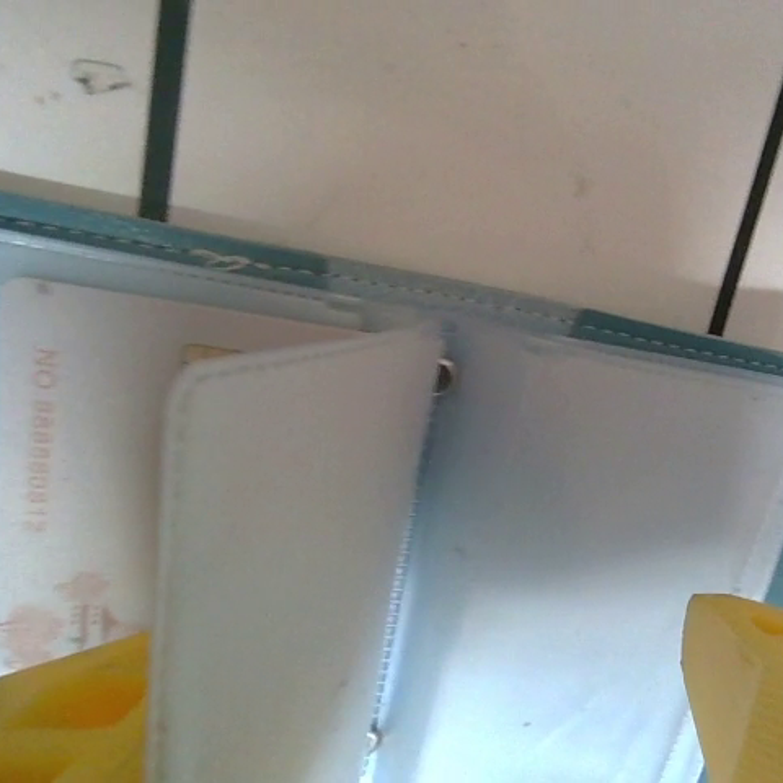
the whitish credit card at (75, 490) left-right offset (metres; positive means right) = -0.06
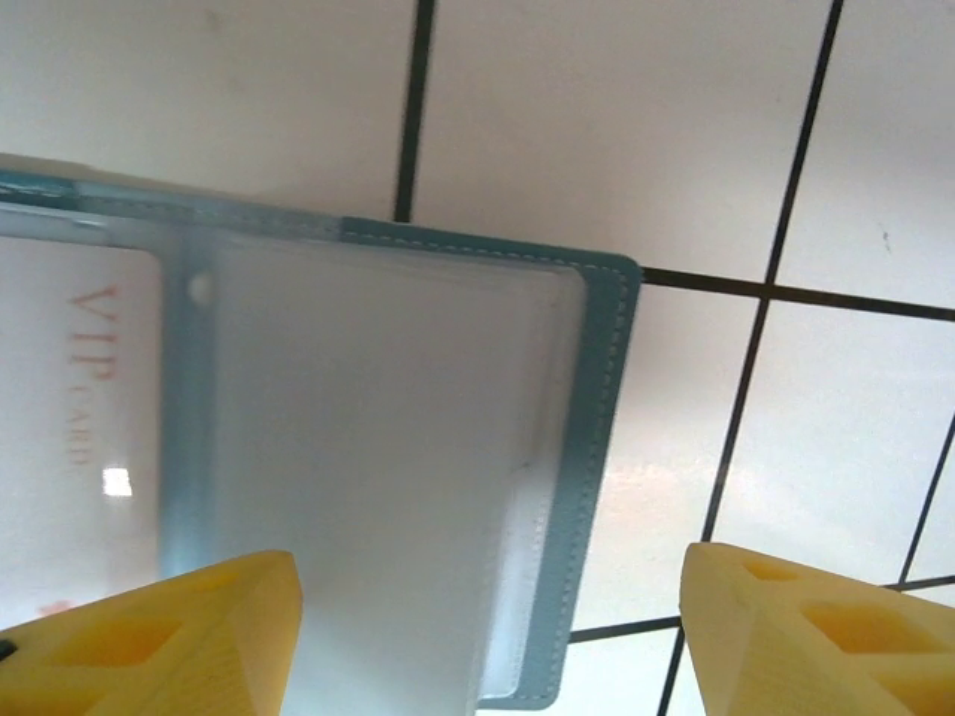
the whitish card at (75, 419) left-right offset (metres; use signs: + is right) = -0.07
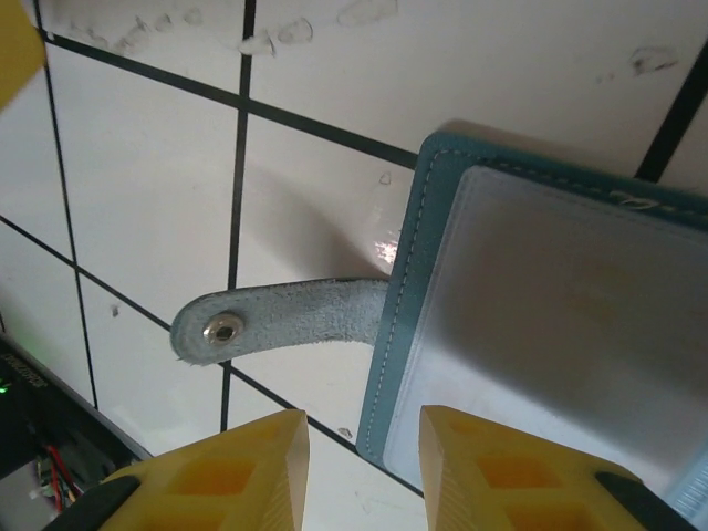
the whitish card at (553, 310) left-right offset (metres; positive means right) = 0.04
